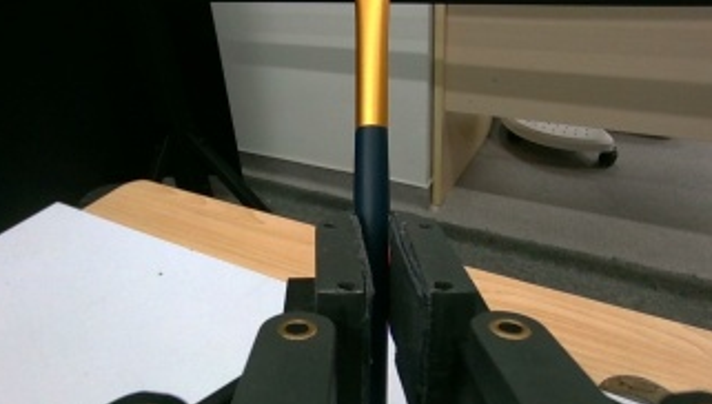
Q1. I'm trying to tell which is farther from the camera, the surface at (69, 74) or the surface at (444, 132).
A1. surface at (444, 132)

Q2. When you look at this picture and think about how far things are from the camera, which would you say is nearer, the surface at (329, 349) or the surface at (682, 218)?
A2. surface at (329, 349)

Q3. What is the depth value of the surface at (544, 207), in m? Just the number.
A3. 1.51

Q4. which one closer to camera, the surface at (449, 140) or the surface at (704, 54)?
A4. surface at (704, 54)

